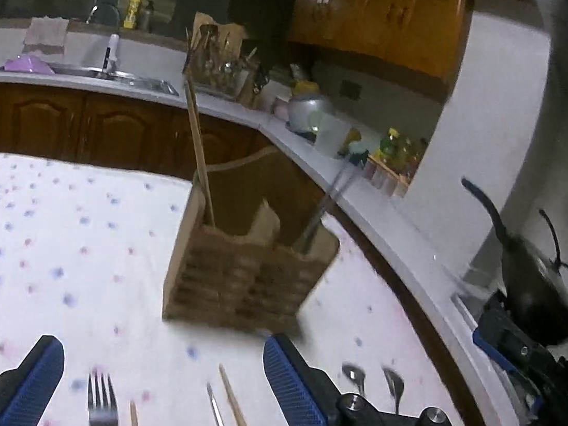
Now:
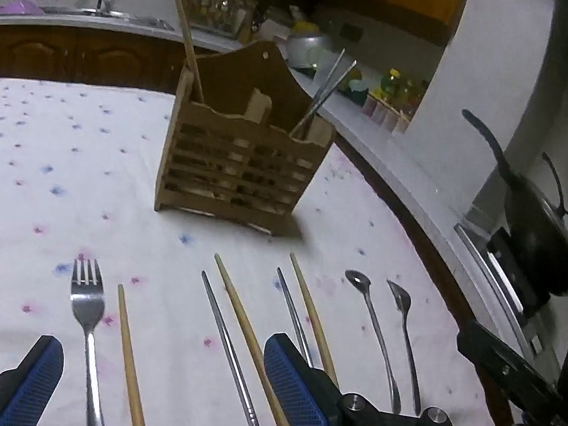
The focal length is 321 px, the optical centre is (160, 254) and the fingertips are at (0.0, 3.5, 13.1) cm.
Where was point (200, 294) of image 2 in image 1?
[204, 406]
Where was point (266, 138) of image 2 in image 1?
[272, 258]
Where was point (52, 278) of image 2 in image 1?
[68, 395]
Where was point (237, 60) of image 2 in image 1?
[246, 171]
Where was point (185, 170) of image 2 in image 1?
[193, 287]
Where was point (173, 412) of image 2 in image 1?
out of view
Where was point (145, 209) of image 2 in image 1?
[153, 319]
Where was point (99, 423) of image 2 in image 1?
out of view
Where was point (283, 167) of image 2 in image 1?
[286, 281]
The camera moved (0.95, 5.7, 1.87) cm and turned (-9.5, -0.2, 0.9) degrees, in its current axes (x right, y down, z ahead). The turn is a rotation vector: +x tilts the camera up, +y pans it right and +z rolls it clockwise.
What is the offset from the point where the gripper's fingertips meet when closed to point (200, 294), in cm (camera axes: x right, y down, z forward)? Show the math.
Same point in image 1: (204, 406)
Lens distortion: too large to triangulate
Estimated depth ≈ 25.7 cm
Right of the camera = (x - centre x) * depth / focal length = (200 - 160) * 25.7 / 321 = 3.2 cm
Down from the camera = (y - centre y) * depth / focal length = (294 - 254) * 25.7 / 321 = 3.2 cm
Offset = (right, down, depth) - fingertips = (3.2, 3.2, 25.7) - (0.0, 3.5, 13.1) = (3.2, -0.3, 12.6) cm
Between the fingers? no
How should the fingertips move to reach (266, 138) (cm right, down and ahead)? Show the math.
Same point in image 1: (272, 258)
Lens distortion: too large to triangulate
Estimated depth ≈ 25.8 cm
Right of the camera ≈ 9.4 cm
Down from the camera ≈ -10.2 cm
Offset = (right, down, depth) - fingertips = (9.4, -10.2, 25.8) - (0.0, 3.5, 13.1) = (9.4, -13.7, 12.7) cm
Between the fingers? no
